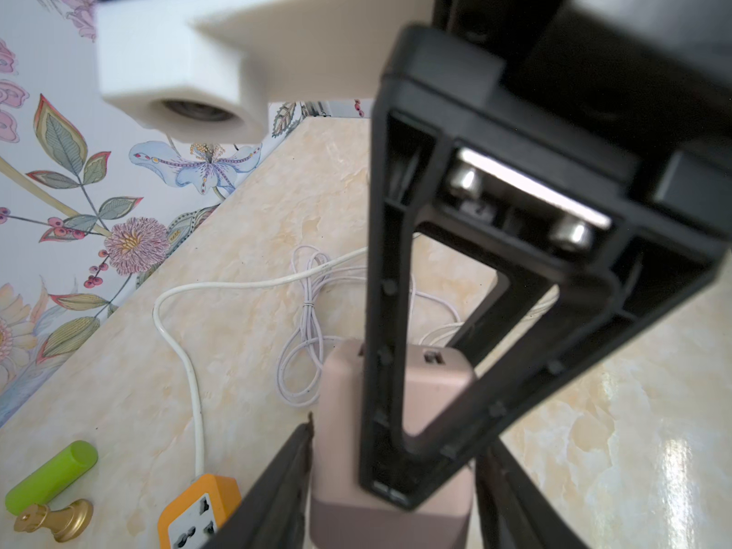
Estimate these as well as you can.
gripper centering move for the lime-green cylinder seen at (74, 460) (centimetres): left: 31 and down: 20
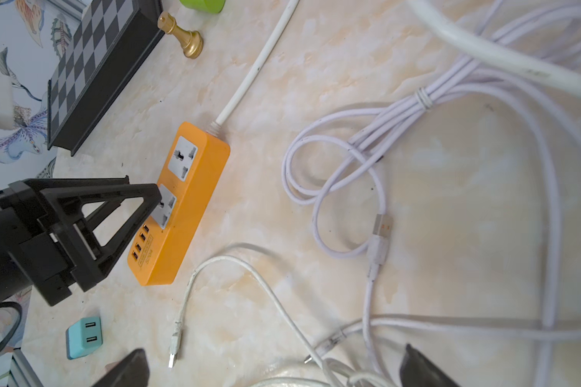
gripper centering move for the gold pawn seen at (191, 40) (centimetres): left: 10 and up: 13
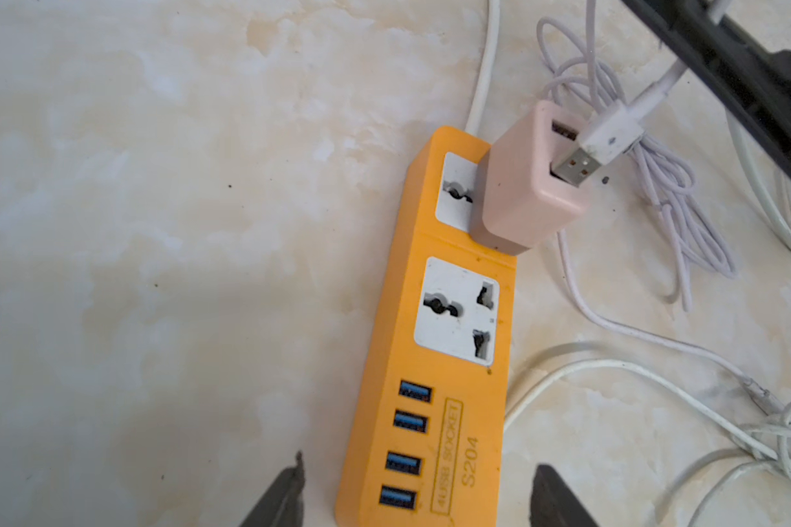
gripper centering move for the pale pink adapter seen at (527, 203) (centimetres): right: 4 and up: 3
